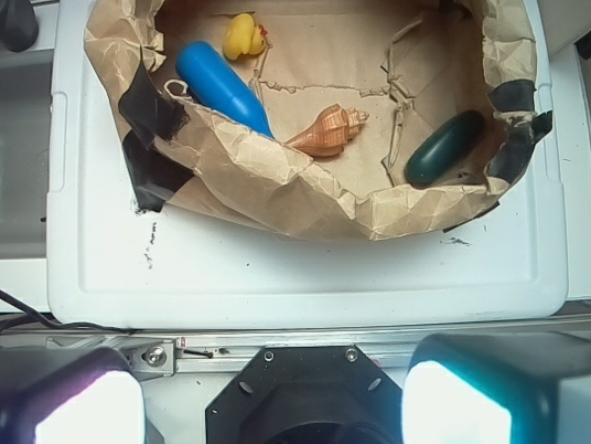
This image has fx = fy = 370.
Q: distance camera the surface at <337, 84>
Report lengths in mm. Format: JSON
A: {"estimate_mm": 294}
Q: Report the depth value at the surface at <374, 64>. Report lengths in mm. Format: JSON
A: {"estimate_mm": 298}
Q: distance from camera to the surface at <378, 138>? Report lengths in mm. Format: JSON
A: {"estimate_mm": 291}
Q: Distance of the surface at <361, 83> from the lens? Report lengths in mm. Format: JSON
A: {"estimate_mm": 296}
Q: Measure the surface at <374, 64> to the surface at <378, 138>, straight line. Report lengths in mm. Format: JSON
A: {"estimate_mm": 61}
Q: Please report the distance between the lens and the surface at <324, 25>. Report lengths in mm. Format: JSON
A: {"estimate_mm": 299}
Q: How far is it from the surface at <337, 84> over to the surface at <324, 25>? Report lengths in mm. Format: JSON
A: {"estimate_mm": 51}
